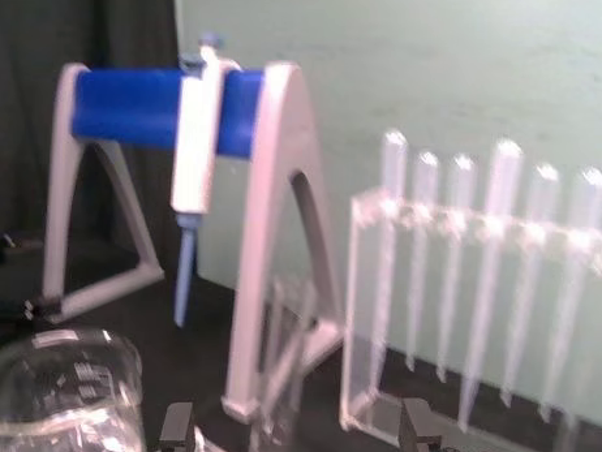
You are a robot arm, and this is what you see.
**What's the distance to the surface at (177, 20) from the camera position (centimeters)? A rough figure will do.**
Looks like 97 centimeters.

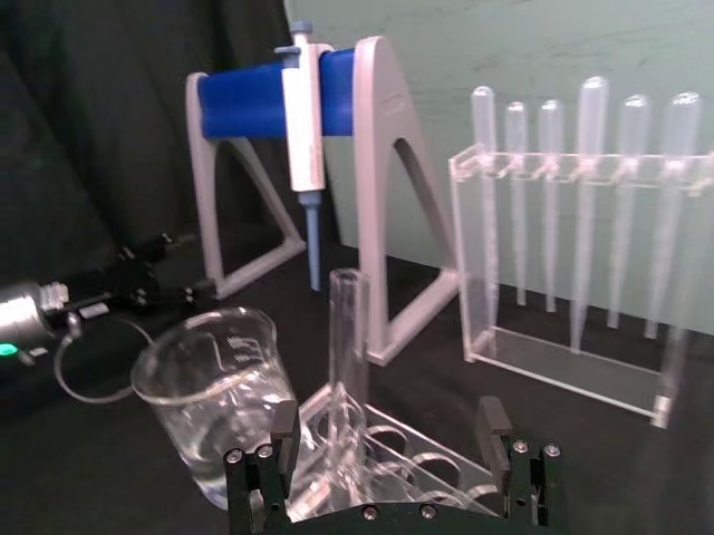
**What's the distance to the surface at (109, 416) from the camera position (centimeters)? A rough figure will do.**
Looks like 44 centimeters.

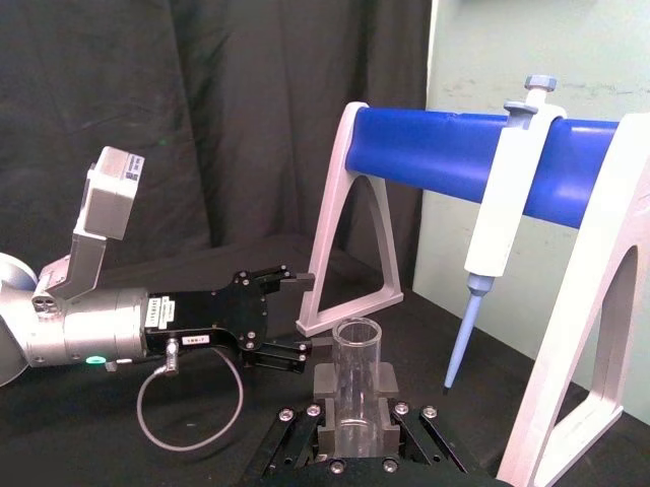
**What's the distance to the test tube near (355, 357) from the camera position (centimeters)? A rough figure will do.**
Looks like 14 centimeters.

